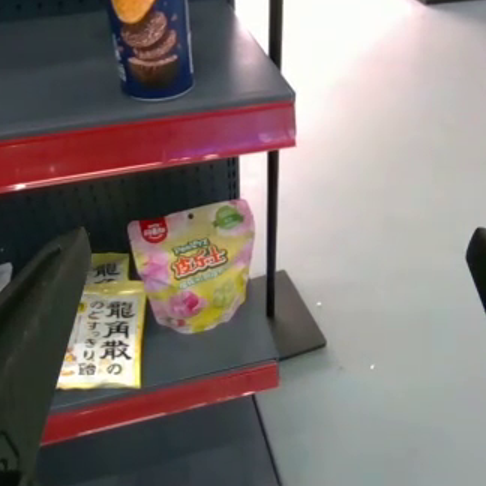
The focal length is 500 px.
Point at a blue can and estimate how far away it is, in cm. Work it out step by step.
Position in the image: (153, 47)
Edge pixels: (116, 48), (189, 42)
Apparent span = √((189 − 116)² + (48 − 42)²) = 73 px
Physical span ≈ 6.1 cm
Distance from the camera = focal length × physical span / apparent span = 500 × 6.1 / 73 = 41.8 cm
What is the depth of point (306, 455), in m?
1.251
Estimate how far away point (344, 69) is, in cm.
272.8
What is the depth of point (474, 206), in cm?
196.1
